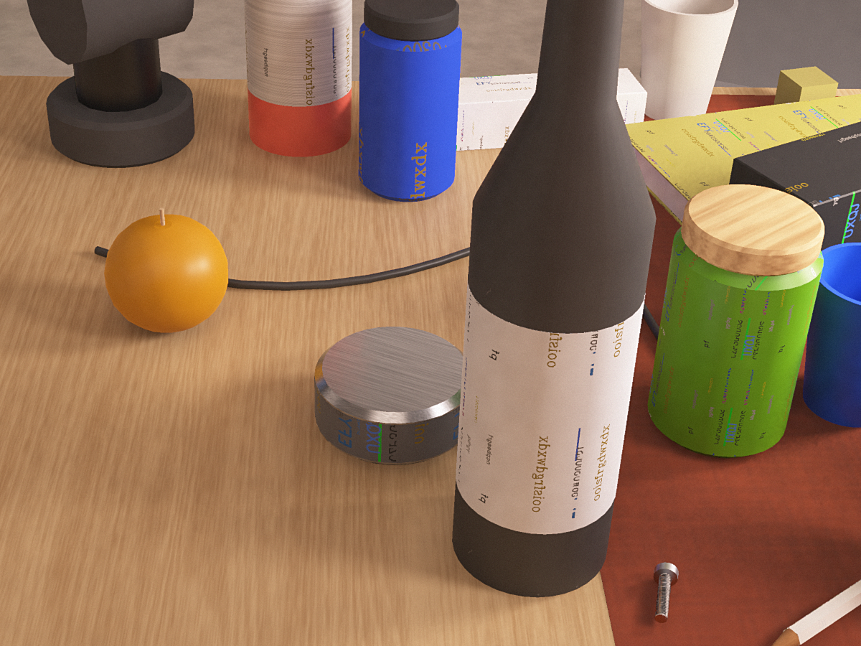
Given the surface at (849,409) and the surface at (593,179), the farther one from the lens is the surface at (849,409).
The range from the camera to the jar at (735,319) is 0.677 m.
The cup at (682,53) appears at a camera distance of 1.026 m.
The cup at (682,53) and the can at (389,395) sit about 0.447 m from each other.
The can at (389,395) is at a depth of 0.711 m.
From the viewpoint of this photo, the bolt at (664,582) is 0.643 m away.
Ranking the surface at (537,445) and the surface at (36,4) by depth, the farther comes out as the surface at (36,4).
